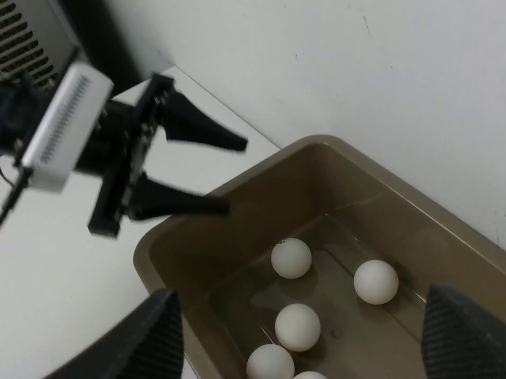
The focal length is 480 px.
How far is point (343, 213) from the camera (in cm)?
51.0
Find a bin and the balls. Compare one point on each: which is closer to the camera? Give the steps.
Bin: at (234, 181), depth ≈ 45.8 cm
Balls: at (297, 327), depth ≈ 41.1 cm
Compare the depths: 41.1 < 45.8
Answer: balls
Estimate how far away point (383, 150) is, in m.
0.440
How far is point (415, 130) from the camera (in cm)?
38.7
